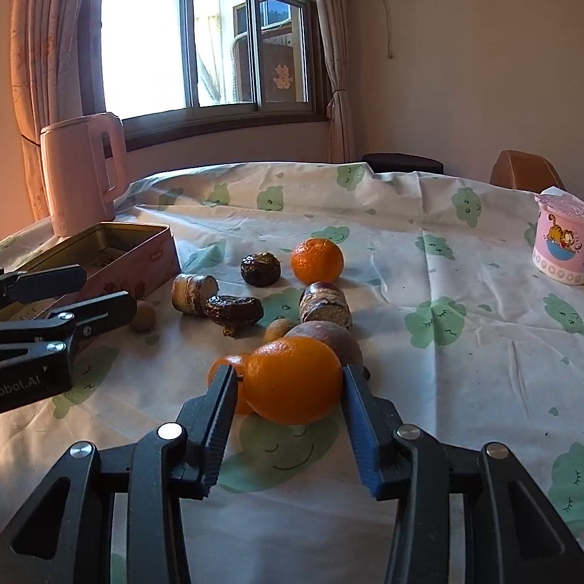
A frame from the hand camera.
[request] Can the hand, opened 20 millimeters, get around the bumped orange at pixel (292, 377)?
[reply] No.
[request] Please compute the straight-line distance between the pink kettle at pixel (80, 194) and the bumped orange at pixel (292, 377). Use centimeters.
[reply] 54.1 centimeters.
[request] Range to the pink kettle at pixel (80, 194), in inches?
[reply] 17.4 inches.
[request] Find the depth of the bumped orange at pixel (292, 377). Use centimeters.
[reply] 10.2 centimeters.
